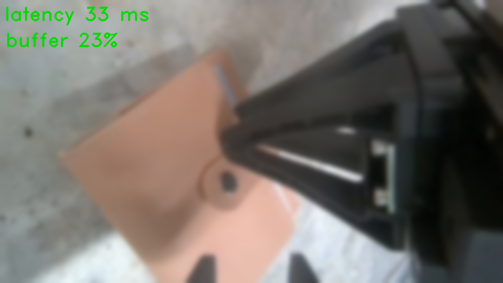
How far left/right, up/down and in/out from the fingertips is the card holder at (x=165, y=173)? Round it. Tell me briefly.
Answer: Head 3 centimeters left, 1 centimeter up and 3 centimeters forward.
